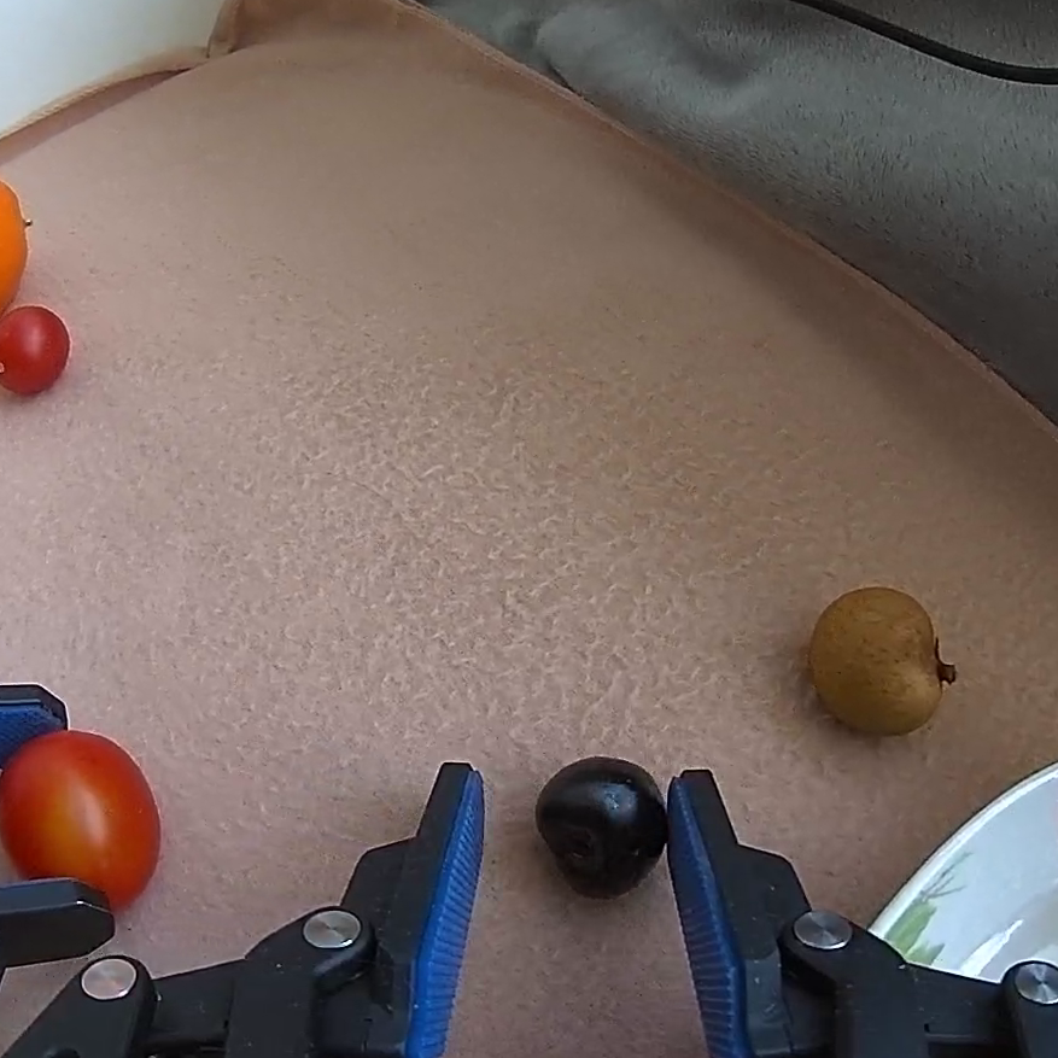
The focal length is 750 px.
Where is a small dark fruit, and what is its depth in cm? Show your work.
Pixel: (600, 824)
Opposite edges: (548, 853), (662, 796)
Apparent span = sqrt((662 - 548)^2 + (853 - 796)^2) = 127 px
Physical span: about 2.1 cm
Distance from the camera = focal length * physical span / apparent span = 750 * 2.1 / 127 = 12.4 cm
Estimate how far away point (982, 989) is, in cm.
6.8
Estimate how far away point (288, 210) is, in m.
0.203
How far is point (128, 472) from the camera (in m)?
0.155
